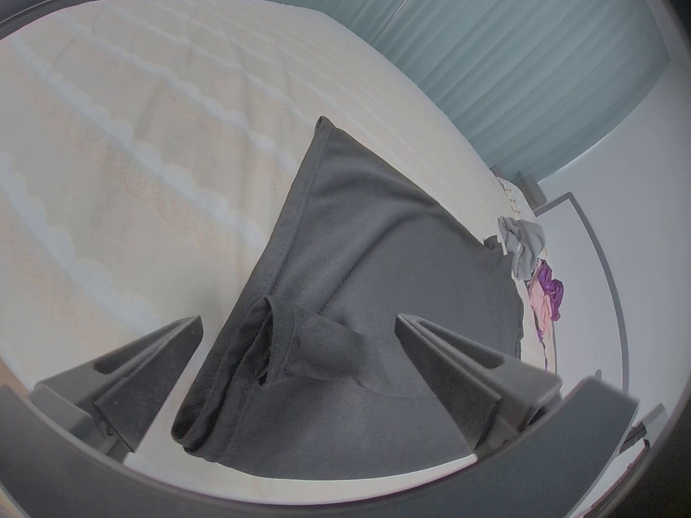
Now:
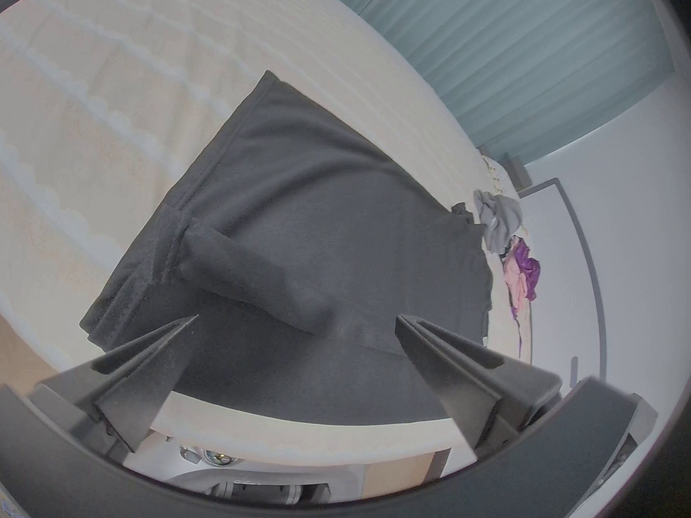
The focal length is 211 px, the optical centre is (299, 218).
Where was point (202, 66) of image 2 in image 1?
[258, 111]
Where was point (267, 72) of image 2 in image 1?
[323, 118]
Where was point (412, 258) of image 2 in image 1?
[463, 301]
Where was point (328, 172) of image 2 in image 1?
[392, 226]
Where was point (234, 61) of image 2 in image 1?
[288, 105]
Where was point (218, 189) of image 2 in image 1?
[303, 260]
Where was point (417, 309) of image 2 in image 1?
hidden
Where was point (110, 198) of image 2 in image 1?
[183, 278]
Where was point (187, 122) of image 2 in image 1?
[257, 180]
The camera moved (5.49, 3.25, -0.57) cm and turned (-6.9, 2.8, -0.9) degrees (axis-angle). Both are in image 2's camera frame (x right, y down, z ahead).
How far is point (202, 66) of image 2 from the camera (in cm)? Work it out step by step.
Same point in image 1: (258, 111)
Lens distortion: too large to triangulate
Depth ~ 18.1 cm
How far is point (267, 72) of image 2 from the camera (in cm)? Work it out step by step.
Same point in image 1: (323, 118)
Lens distortion: too large to triangulate
Depth ~ 22.2 cm
